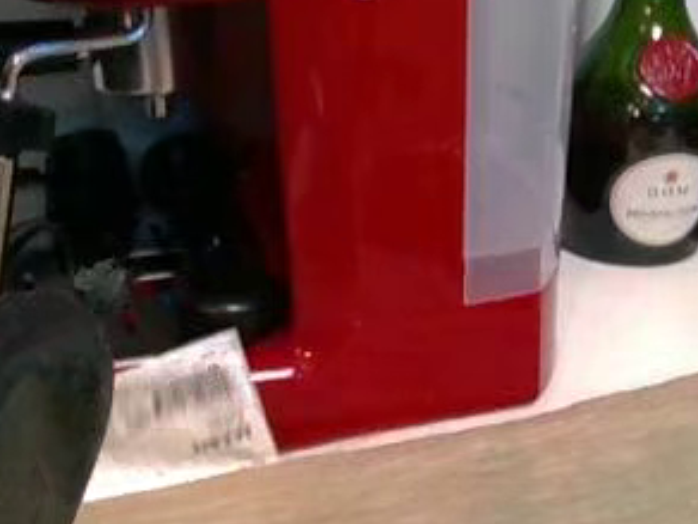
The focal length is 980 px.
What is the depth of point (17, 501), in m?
0.075
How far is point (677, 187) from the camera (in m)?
0.514
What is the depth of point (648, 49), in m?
0.502
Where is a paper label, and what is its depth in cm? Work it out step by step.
Location: (185, 422)
Endpoints: (148, 360), (183, 482)
Size in pixels = sqrt((183 - 148)**2 + (482 - 360)**2) = 127 px
Actual size ~ 4.7 cm
Depth = focal length * actual size / size in pixels = 980 * 4.7 / 127 = 36.3 cm
